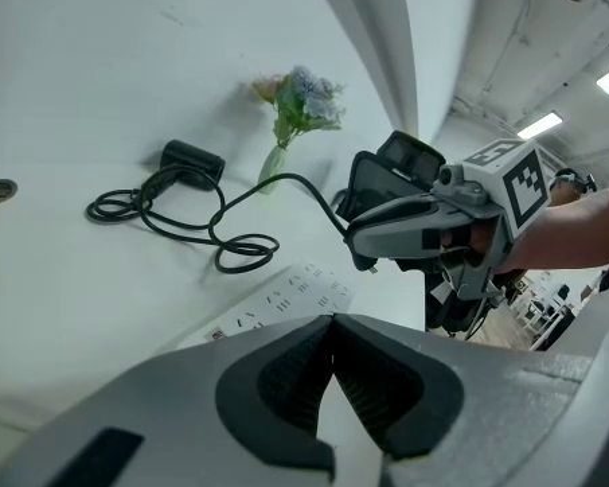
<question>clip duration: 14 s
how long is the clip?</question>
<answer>14 s</answer>
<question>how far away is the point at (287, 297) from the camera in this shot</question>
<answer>23.0 cm</answer>
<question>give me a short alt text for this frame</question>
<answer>A wrist-view shot of a white table with a tangled black cable, a white power strip, flowers in a vase and a second gripper with printed markers.</answer>
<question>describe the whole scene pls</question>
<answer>A gripper with dark fingers is at the bottom of the view, over a white surface with a white power strip, a loosely coiled black cord, a black cylindrical object and a small vase of flowers. On the right, a person's arm reaches in with another grey gripper that carries a cube of black-and-white markers. A room with ceiling lights shows behind it.</answer>
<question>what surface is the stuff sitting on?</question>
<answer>It's sitting on a plain white tabletop.</answer>
